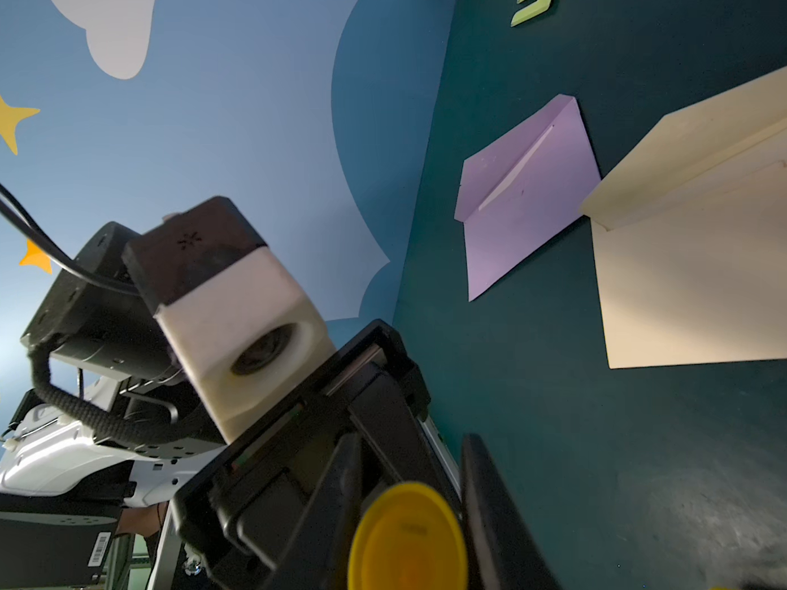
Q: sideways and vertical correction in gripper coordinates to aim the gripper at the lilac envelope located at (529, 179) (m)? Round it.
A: right by 0.13 m; down by 0.03 m
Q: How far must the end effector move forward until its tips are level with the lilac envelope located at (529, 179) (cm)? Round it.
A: 33 cm
